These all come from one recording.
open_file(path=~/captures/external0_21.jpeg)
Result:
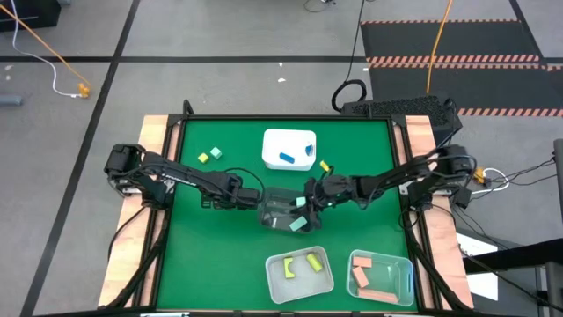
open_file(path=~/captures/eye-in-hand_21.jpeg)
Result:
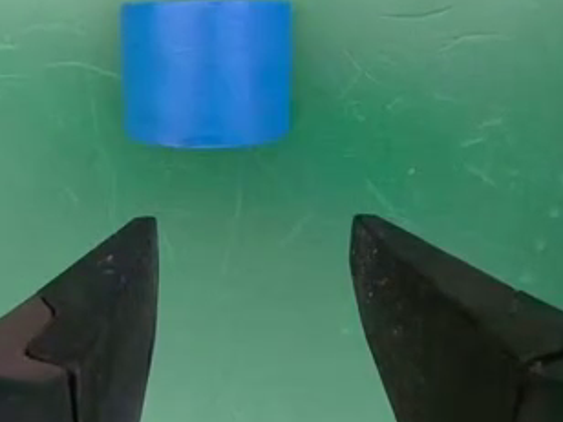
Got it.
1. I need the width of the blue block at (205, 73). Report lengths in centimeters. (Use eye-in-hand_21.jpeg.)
3.4 cm
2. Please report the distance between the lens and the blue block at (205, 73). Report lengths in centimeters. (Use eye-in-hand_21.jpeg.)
11.0 cm
